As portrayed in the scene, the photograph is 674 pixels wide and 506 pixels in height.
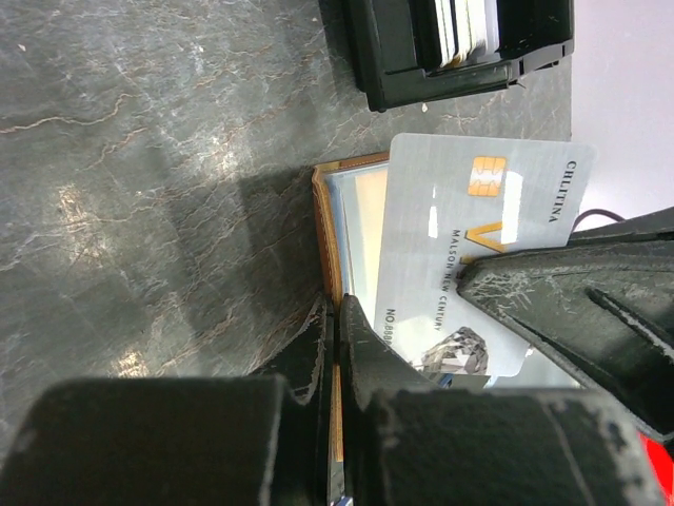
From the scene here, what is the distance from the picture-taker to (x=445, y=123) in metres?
0.316

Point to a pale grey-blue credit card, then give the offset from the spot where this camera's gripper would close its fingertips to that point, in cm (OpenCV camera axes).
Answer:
(474,232), offset (4.0, -2.6, -3.0)

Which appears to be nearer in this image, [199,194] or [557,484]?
[557,484]

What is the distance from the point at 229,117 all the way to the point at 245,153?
0.052 feet

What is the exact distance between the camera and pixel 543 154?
10.7cm

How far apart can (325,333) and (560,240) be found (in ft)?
0.240

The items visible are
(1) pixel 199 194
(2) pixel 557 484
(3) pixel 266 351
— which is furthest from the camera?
(3) pixel 266 351

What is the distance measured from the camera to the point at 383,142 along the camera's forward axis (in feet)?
0.832

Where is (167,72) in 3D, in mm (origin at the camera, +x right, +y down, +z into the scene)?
(-63, -66, 147)

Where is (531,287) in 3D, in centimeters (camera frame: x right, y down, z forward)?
(5.5, 1.0, 12.0)

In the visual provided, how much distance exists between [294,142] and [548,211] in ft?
0.401

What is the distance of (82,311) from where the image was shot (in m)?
0.132

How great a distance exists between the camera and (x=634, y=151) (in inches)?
24.68

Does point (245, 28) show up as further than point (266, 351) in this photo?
No

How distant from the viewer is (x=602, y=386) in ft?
0.419

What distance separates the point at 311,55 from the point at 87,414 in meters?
0.201

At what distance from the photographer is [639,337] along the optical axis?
0.410 feet

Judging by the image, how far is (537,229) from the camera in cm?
11.8
